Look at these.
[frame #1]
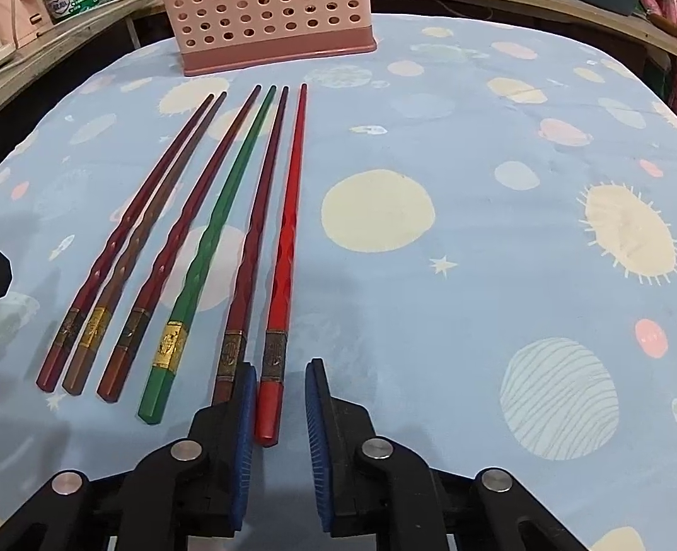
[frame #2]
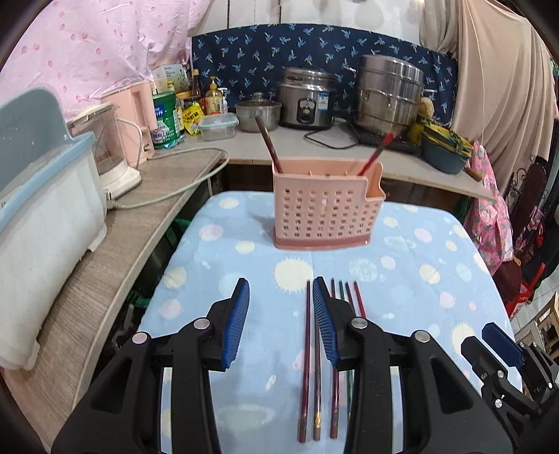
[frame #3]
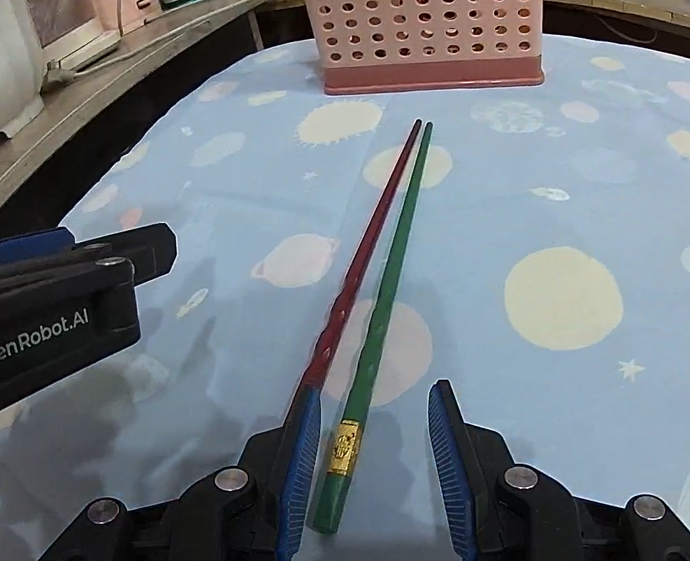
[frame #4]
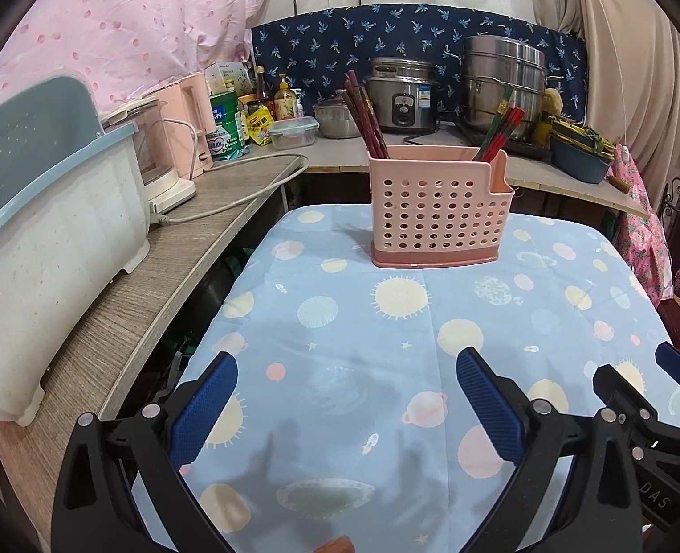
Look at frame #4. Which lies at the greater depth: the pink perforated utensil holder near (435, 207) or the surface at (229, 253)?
surface at (229, 253)

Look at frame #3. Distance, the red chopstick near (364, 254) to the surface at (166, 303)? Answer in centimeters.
10.5

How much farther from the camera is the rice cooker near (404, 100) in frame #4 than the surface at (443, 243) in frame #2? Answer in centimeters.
30.3

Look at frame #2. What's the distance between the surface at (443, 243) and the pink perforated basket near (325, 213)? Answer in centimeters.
31.0

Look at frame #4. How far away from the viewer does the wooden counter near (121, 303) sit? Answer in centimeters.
24.5

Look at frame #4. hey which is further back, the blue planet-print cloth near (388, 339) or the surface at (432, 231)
surface at (432, 231)

